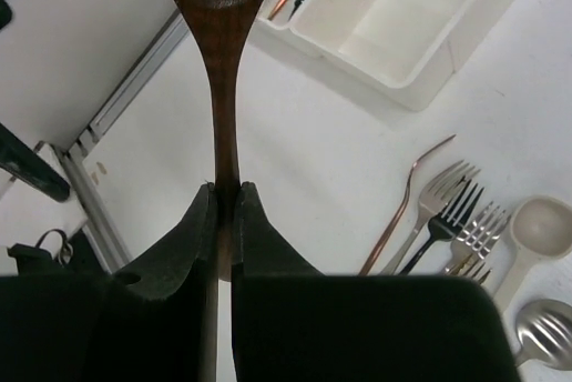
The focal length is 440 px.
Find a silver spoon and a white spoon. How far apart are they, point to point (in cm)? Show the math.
Silver spoon: at (553, 332), depth ≈ 32.3 cm
White spoon: at (547, 227), depth ≈ 34.9 cm
Gap across the image ≈ 7.4 cm
Depth gap = 34.9 - 32.3 = 2.6 cm
Distance = √(gap across the image² + depth gap²) = √(7.4² + 2.6²) = 7.8 cm
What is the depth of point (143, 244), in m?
0.569
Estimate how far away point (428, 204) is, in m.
0.397
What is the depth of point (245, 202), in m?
0.120
